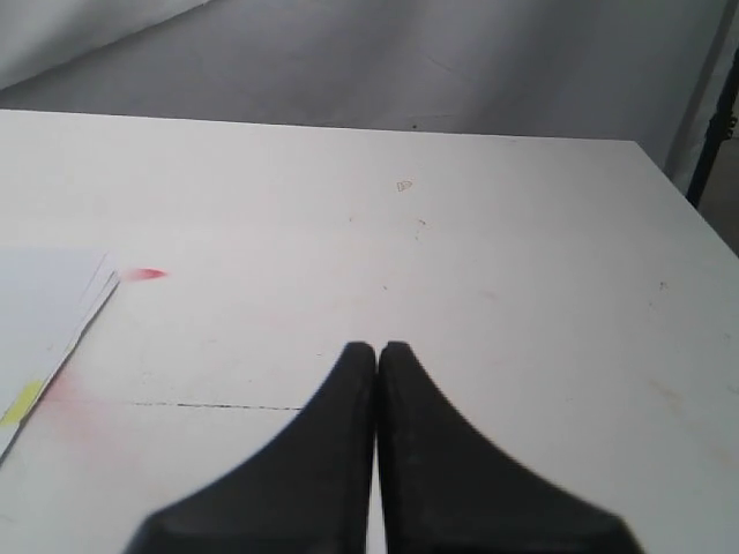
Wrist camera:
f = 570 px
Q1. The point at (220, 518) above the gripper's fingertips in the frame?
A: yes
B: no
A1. B

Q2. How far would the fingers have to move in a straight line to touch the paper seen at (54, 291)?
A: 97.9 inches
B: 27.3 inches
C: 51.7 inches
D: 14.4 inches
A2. D

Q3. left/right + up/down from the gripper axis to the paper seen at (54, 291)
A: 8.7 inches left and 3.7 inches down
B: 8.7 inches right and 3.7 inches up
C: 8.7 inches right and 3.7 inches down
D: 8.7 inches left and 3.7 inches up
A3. A

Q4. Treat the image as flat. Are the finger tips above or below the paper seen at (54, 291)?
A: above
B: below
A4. B

